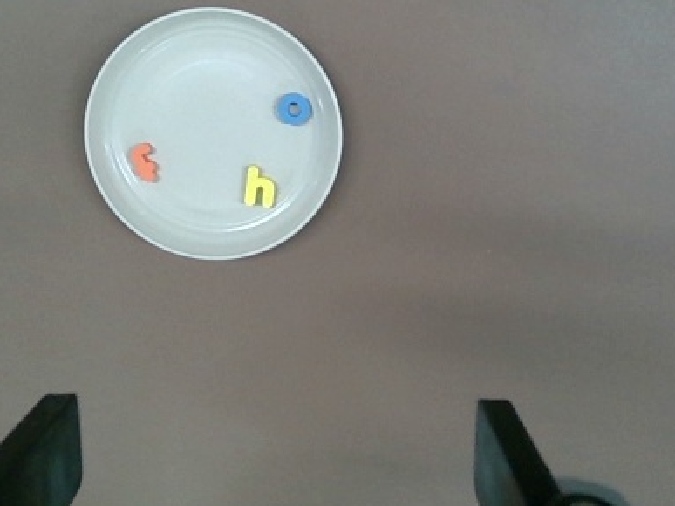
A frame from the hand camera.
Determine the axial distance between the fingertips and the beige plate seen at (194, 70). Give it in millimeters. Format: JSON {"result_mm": 382}
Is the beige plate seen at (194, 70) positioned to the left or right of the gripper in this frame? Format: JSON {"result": "left"}
